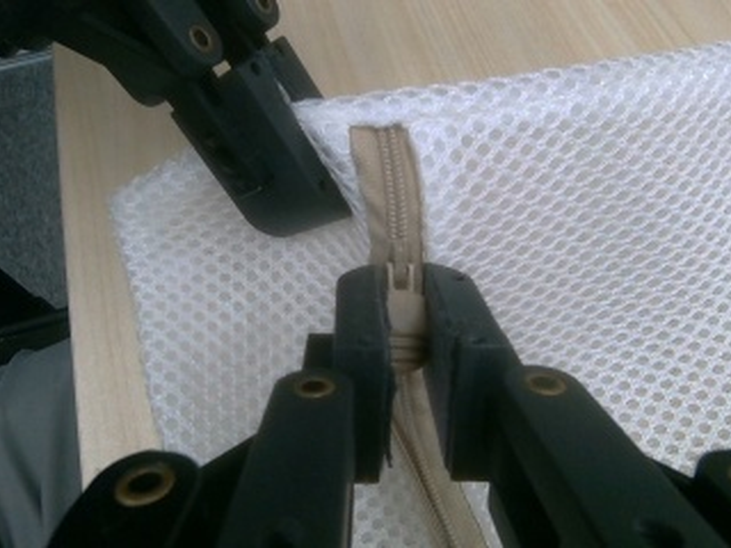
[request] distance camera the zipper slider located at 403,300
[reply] about 3.7 in
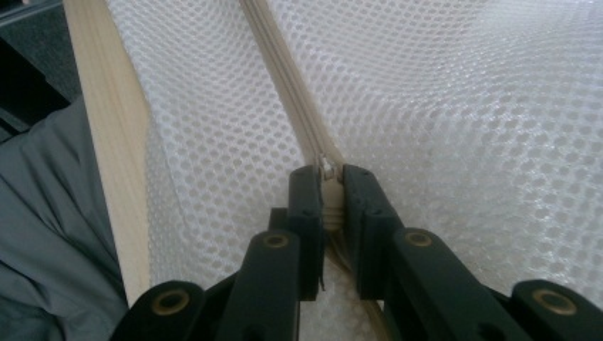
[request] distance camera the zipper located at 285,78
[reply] about 4.7 in
